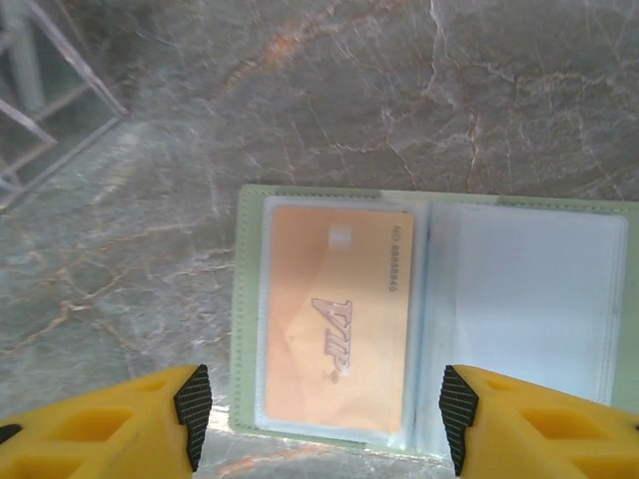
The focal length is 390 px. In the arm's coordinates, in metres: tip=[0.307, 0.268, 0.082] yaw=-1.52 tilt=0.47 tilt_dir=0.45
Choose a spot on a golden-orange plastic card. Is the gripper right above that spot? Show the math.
Golden-orange plastic card: pixel (337, 314)
Spot straight below the gripper: (354, 323)
Error right in the picture ≈ -0.006 m
Error up in the picture ≈ 0.003 m
Picture right, in the arm's axes = (cos(yaw), sin(yaw)) = (cos(-1.52), sin(-1.52)) = (0.051, -0.999)
Picture up, in the arm's axes = (-sin(yaw), cos(yaw)) = (0.999, 0.051)
Move = error right × picture right + error up × picture up = -0.006 × (0.051, -0.999) + 0.003 × (0.999, 0.051) = (0.003, 0.006) m
New position = tip + move = (0.307, 0.268) + (0.003, 0.006) = (0.310, 0.274) m
Length of the move = √(0.003² + 0.006²) = 0.007 m
Lined up (within 0.02 m)? 0.007 < 0.02, so yes
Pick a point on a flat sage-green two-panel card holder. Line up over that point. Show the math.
Flat sage-green two-panel card holder: pixel (422, 299)
Spot straight below the gripper: (354, 323)
Error right in the picture ≈ 0.027 m
Error up in the picture ≈ 0.010 m
Picture right, in the arm's axes = (cos(yaw), sin(yaw)) = (cos(-1.52), sin(-1.52)) = (0.051, -0.999)
Picture up, in the arm's axes = (-sin(yaw), cos(yaw)) = (0.999, 0.051)
Move = error right × picture right + error up × picture up = 0.027 × (0.051, -0.999) + 0.010 × (0.999, 0.051) = (0.011, -0.026) m
New position = tip + move = (0.307, 0.268) + (0.011, -0.026) = (0.318, 0.242) m
Length of the move = √(0.011² + (-0.026)²) = 0.028 m
Lined up to begin with (within 0.02 m)? 0.028 ≥ 0.02, so no
